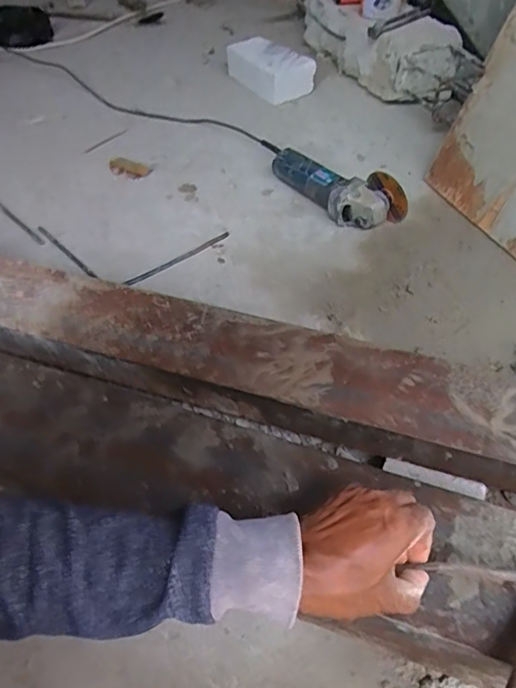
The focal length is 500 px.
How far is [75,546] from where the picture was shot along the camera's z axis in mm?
298

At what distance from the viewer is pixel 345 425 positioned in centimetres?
55.5

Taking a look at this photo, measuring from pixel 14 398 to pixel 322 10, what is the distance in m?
1.265

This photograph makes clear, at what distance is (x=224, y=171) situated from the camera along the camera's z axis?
0.991 m

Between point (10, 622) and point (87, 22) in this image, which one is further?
point (87, 22)

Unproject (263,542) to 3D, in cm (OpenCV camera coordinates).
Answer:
(0.3, 12.6, 31.9)

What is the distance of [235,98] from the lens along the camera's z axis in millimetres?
1237

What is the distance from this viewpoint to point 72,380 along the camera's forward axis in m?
0.519

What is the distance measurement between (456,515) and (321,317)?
0.392 metres

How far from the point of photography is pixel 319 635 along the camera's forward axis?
49.8cm

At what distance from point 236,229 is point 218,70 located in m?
0.657

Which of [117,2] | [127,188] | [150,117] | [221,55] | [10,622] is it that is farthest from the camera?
[117,2]

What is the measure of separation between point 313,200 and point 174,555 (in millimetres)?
737

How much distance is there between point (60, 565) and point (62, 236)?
72.6 centimetres

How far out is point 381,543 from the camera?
326 mm

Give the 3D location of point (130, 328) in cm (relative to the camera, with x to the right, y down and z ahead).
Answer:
(-16.0, -1.9, 62.7)

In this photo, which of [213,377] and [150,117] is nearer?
[213,377]

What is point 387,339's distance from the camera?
0.737m

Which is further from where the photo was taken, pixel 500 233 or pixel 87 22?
pixel 87 22

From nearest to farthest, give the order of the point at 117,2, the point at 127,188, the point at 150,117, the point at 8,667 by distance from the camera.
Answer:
the point at 8,667 → the point at 127,188 → the point at 150,117 → the point at 117,2

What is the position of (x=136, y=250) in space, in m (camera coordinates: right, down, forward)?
(-0.201, -0.155, 0.833)

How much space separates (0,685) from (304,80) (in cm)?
120.0

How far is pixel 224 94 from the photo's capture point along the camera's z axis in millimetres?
1238
